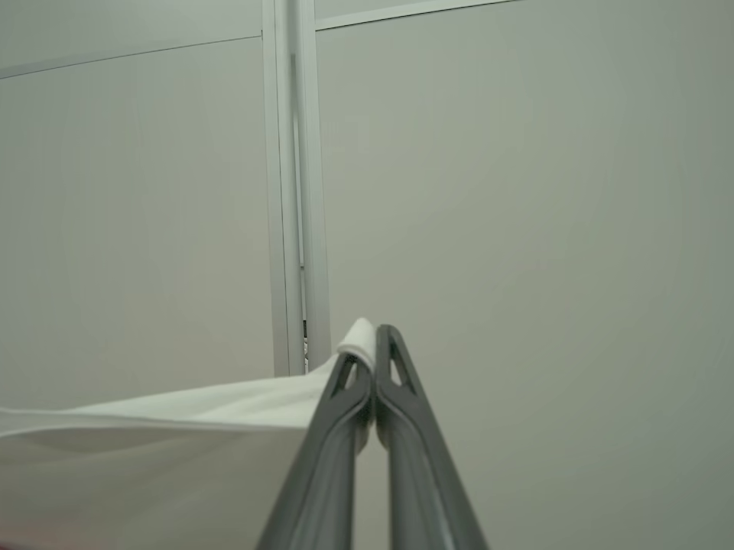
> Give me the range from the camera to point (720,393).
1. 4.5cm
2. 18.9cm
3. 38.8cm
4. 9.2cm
3
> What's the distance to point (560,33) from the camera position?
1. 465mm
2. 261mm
1
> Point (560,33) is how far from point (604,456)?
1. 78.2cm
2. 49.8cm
2
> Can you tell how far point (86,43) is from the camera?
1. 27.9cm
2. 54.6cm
2
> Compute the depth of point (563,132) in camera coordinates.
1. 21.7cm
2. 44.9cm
2
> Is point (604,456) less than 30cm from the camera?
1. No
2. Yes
1
